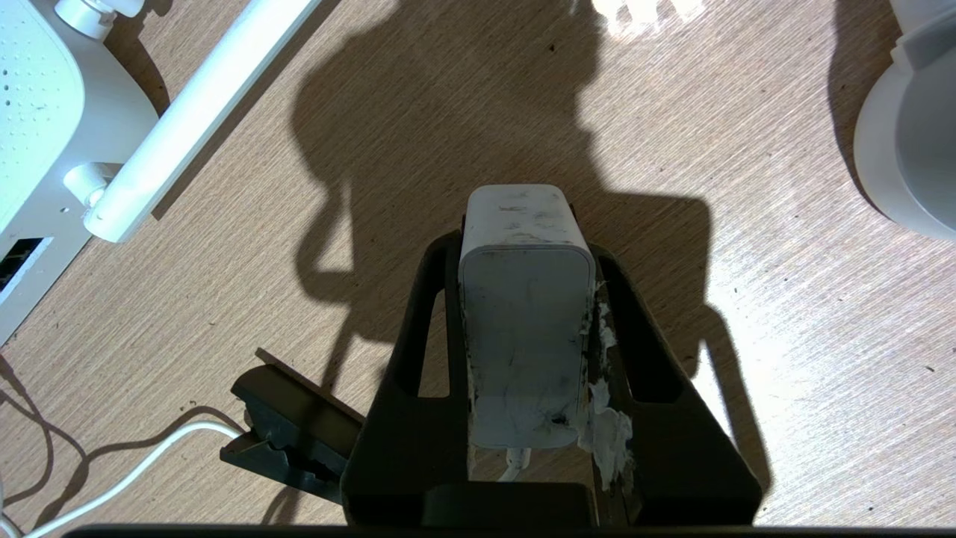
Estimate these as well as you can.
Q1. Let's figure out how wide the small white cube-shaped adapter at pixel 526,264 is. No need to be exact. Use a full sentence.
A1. The span of the small white cube-shaped adapter at pixel 526,264 from edge to edge is 1 in.

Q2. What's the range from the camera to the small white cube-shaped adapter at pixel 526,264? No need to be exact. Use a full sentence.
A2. Along the camera's viewing axis, the small white cube-shaped adapter at pixel 526,264 is 4 in out.

